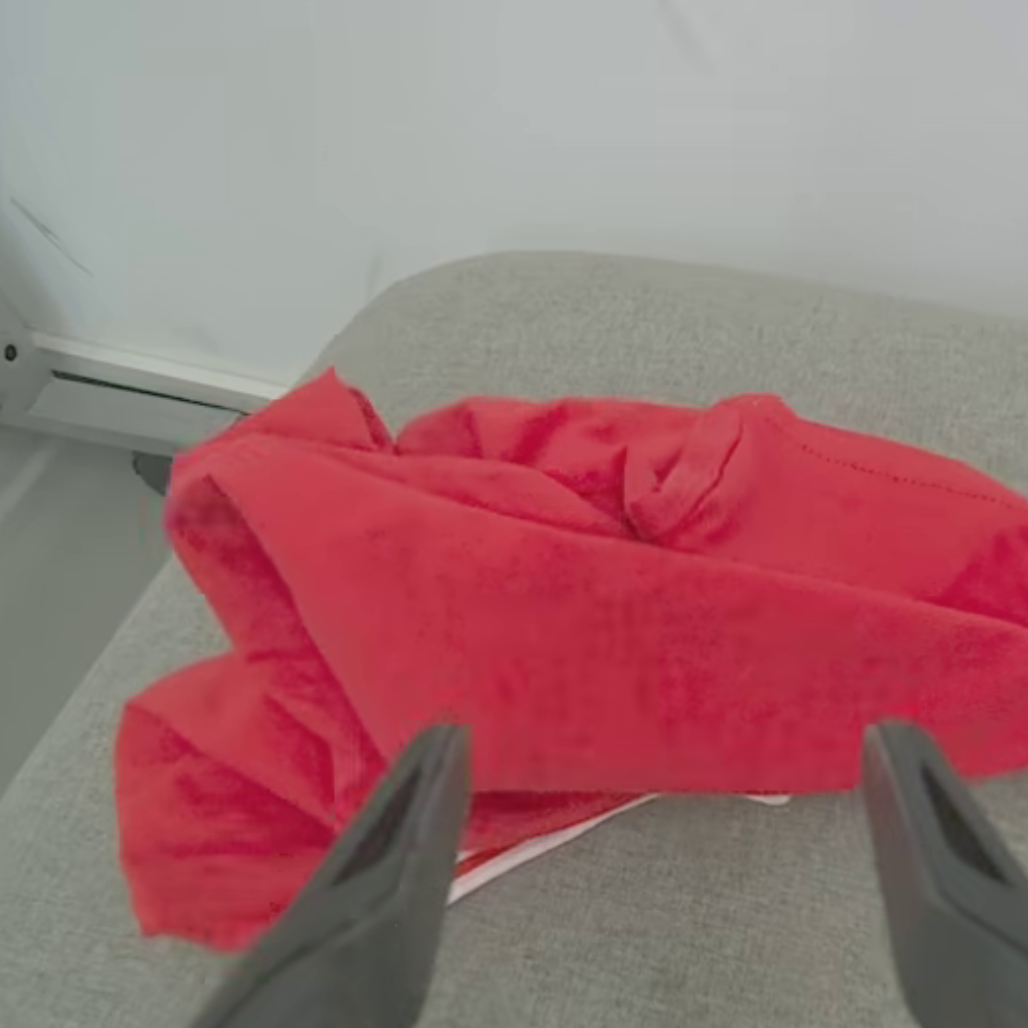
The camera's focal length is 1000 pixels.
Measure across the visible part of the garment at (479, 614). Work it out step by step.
Physical size ≈ 20.8 cm
Opposite edges: (150, 685), (1022, 498)
Size in the image = √((1022 - 150)² + (685 - 498)²) = 892 px
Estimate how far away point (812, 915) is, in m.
0.218
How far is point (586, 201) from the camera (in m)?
0.524
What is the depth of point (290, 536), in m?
0.182
